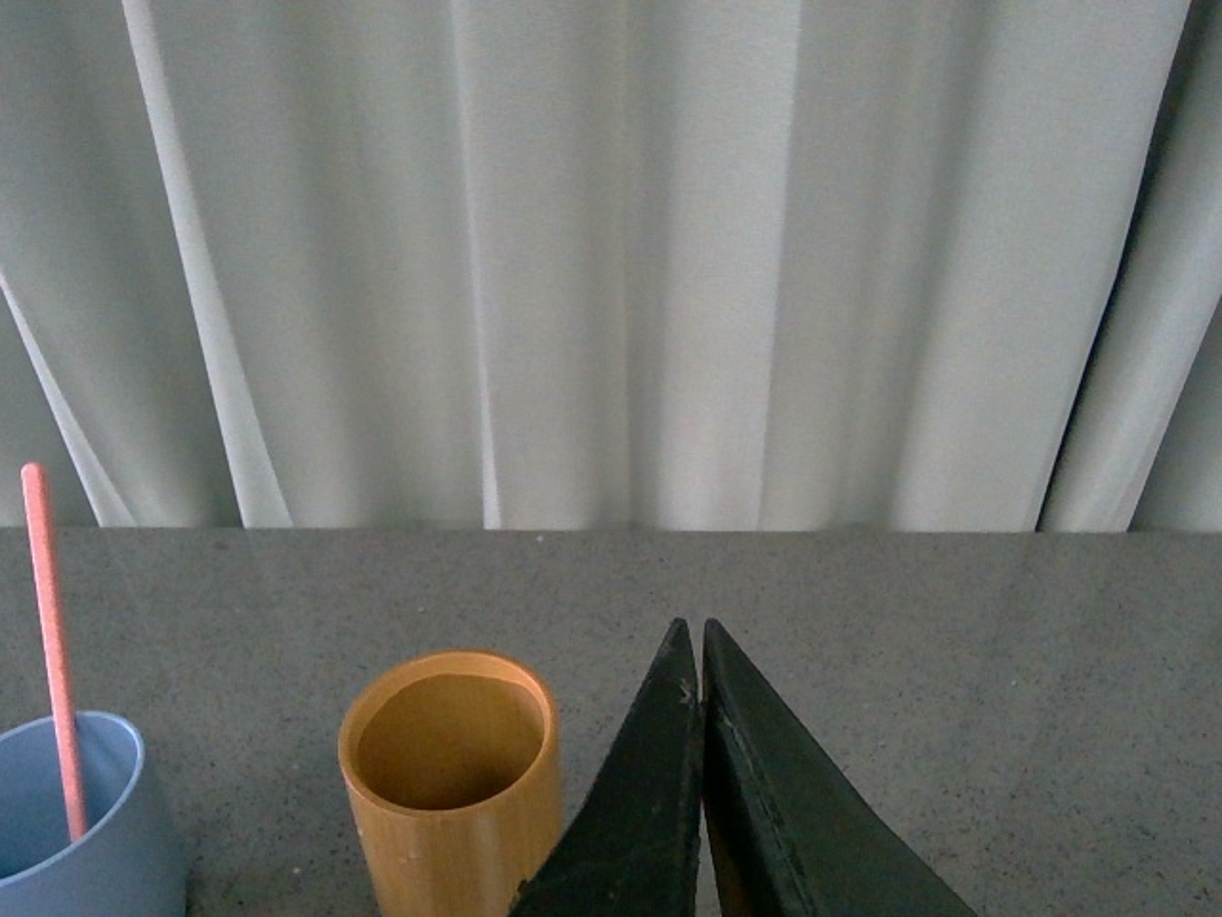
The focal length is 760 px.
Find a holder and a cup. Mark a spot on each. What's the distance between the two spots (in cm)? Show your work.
Holder: at (451, 782), depth ≈ 34.0 cm
Cup: at (119, 858), depth ≈ 28.9 cm
Gap across the image ≈ 11.8 cm
Depth gap = 34.0 - 28.9 = 5.1 cm
Straight-line distance = √(gap across the image² + depth gap²) = √(11.8² + 5.1²) = 12.9 cm
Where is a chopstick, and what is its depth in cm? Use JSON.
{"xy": [54, 648], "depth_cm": 31.3}
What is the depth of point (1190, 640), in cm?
50.8
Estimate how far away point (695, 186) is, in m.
0.495
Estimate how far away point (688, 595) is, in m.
0.555
